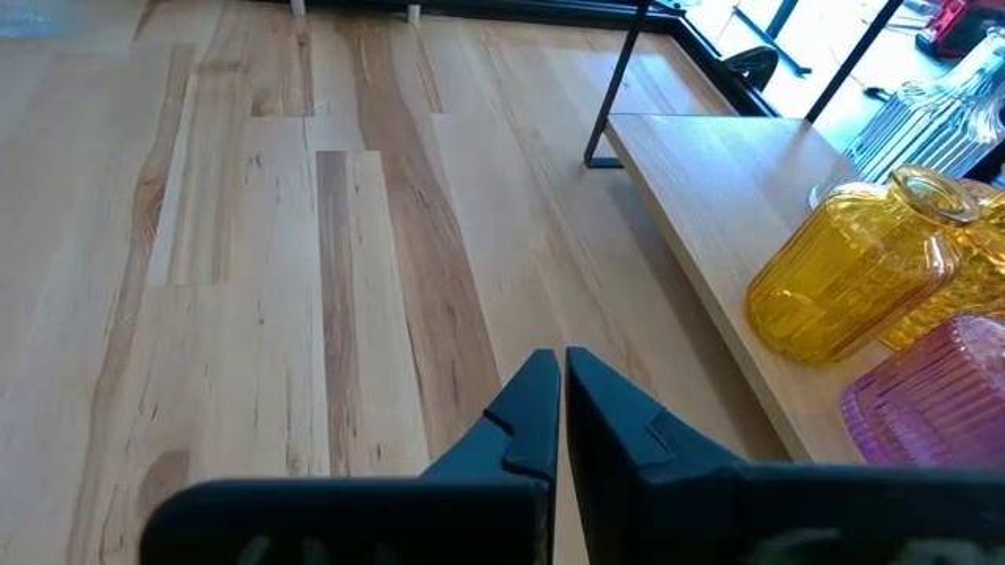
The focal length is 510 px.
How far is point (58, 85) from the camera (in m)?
0.347
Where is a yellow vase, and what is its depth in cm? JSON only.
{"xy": [971, 295], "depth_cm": 24.5}
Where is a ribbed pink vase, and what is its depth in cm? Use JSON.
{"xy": [922, 408], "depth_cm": 21.3}
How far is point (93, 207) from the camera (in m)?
0.290
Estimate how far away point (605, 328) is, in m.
0.310
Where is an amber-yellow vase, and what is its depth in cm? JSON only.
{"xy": [867, 259], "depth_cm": 21.7}
